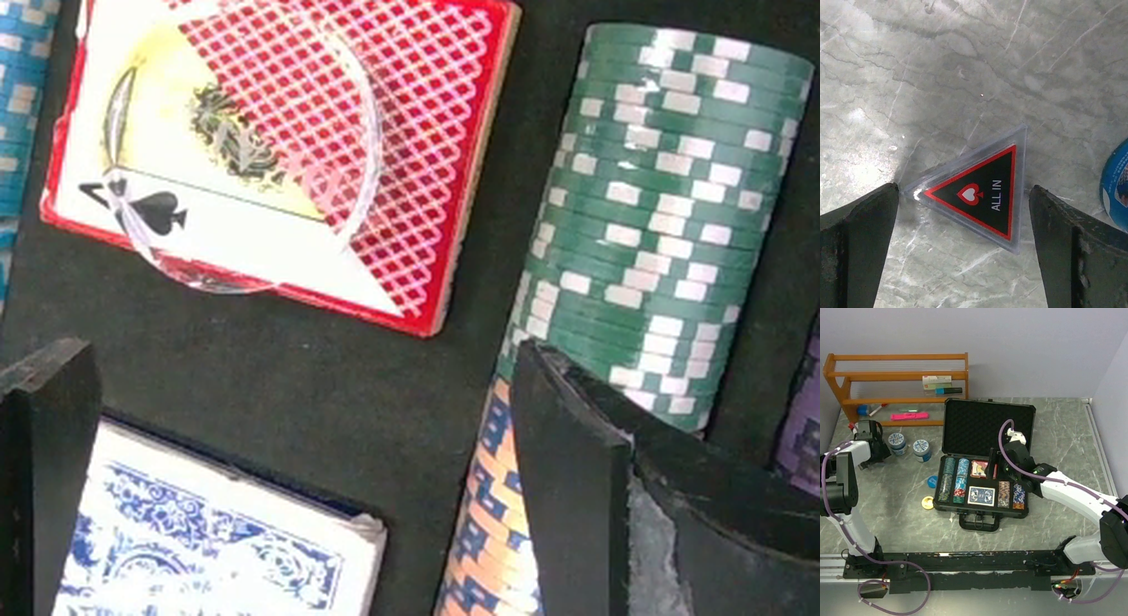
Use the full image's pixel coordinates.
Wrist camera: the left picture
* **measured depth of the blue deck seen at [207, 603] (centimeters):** 21
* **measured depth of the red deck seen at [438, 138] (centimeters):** 18
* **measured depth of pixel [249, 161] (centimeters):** 19
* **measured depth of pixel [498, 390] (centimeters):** 18
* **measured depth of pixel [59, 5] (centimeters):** 21
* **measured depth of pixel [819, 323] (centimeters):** 17
